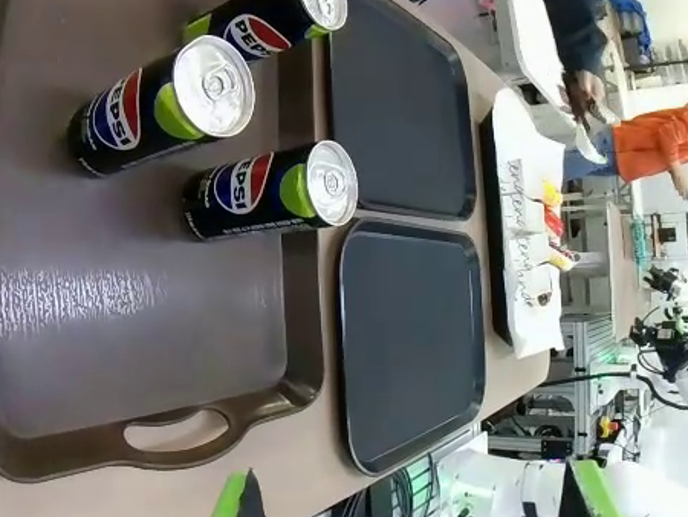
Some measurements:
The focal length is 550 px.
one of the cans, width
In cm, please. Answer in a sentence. A grasp on one of the cans requires a jaw opening of about 4.6 cm.
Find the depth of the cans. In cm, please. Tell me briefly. The cans are at a depth of 31.5 cm.
